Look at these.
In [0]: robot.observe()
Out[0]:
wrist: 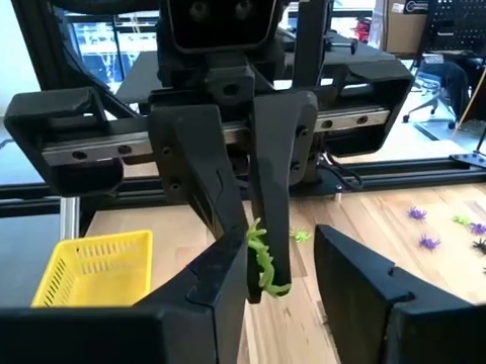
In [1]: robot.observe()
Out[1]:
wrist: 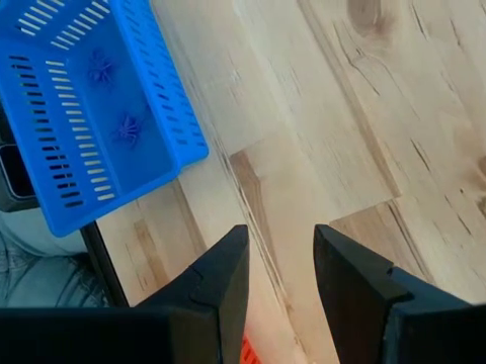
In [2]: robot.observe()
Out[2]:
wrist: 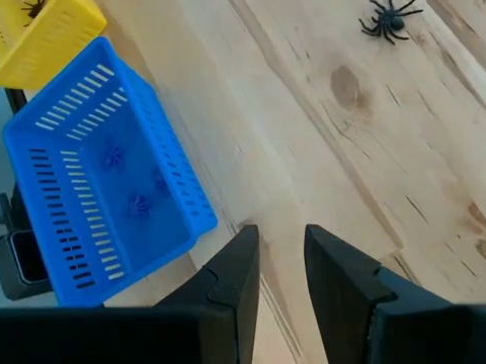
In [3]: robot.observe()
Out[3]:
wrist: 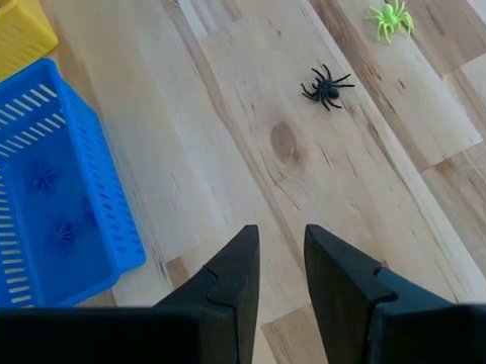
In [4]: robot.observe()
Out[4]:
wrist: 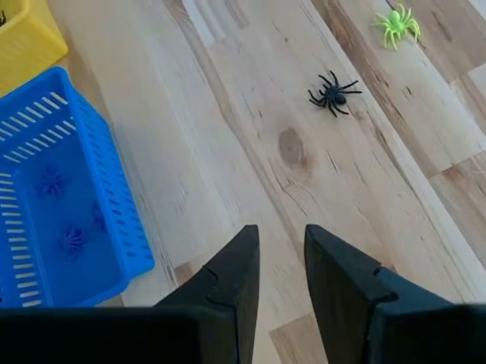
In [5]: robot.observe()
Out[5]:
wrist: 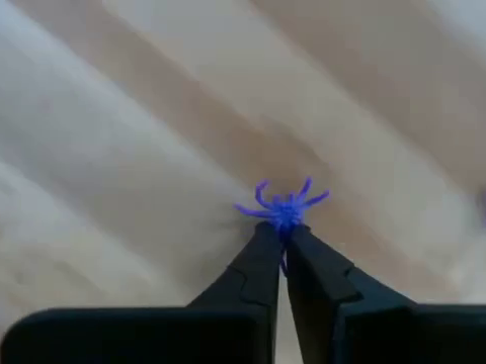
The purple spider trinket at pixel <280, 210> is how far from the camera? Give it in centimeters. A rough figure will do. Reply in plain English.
I'd estimate 11 centimeters.
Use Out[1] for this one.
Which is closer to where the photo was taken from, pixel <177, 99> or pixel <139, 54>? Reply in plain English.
It's pixel <139, 54>.
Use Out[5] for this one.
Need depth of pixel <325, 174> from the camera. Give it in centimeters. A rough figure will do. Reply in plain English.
It's 11 centimeters away.
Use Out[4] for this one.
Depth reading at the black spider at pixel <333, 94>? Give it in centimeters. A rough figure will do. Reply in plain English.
Approximately 23 centimeters.
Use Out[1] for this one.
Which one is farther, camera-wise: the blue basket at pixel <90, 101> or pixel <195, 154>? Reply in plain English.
The blue basket at pixel <90, 101> is the farther one.
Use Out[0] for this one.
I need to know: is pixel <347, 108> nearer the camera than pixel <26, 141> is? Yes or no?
no
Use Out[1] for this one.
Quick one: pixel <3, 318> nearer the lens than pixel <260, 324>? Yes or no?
yes
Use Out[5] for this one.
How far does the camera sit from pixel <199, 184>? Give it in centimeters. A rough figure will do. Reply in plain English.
It's roughly 11 centimeters from the lens.
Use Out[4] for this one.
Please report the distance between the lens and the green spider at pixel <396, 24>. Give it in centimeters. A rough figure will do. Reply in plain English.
Around 22 centimeters.
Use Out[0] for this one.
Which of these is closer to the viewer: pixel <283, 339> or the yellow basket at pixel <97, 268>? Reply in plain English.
The closer one is pixel <283, 339>.
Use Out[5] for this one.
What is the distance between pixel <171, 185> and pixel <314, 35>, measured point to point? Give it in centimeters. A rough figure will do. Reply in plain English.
~7 centimeters
